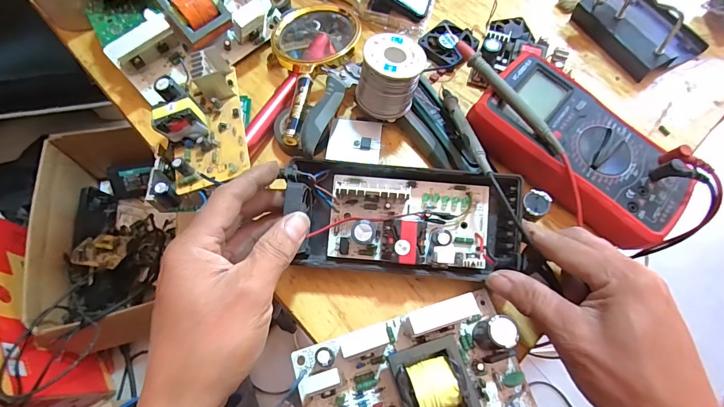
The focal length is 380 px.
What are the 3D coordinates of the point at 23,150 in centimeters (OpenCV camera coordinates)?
(-81.8, -12.8, 91.1)

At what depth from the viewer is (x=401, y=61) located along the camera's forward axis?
31.3 cm

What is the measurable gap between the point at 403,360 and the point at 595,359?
0.11 m

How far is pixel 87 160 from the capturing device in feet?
2.73

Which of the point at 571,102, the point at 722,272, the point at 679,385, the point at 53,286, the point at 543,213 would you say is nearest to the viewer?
the point at 679,385

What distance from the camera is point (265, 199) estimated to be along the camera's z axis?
0.29 meters

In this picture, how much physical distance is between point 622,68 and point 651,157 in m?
0.14

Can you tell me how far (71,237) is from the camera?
77.3 cm

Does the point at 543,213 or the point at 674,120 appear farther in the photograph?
the point at 674,120

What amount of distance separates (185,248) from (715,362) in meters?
1.11

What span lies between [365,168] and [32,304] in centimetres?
68.9

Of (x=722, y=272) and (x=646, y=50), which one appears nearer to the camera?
(x=646, y=50)

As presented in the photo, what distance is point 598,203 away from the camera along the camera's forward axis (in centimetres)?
30.0

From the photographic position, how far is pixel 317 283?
1.006ft

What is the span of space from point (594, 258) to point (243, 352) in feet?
0.73

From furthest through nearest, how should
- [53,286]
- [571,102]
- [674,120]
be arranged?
[53,286] → [674,120] → [571,102]

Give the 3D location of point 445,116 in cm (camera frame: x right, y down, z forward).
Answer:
(7.9, -8.3, 35.7)

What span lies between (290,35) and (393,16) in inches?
4.52

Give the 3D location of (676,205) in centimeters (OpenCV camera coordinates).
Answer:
(24.8, 0.2, 29.8)

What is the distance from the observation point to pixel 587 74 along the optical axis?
40.1cm

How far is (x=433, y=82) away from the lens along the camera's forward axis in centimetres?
39.2

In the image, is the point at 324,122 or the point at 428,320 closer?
the point at 428,320

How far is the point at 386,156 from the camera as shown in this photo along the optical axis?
35.6cm
